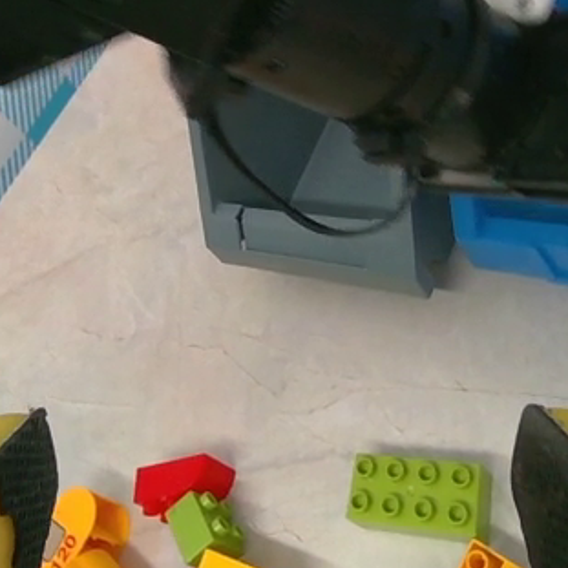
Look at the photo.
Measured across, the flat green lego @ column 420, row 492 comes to 3 cm.
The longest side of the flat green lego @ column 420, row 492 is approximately 6 cm.
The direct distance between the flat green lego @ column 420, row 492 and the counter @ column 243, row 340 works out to 16 cm.
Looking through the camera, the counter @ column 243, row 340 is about 46 cm away.
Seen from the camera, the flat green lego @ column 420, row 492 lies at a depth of 33 cm.
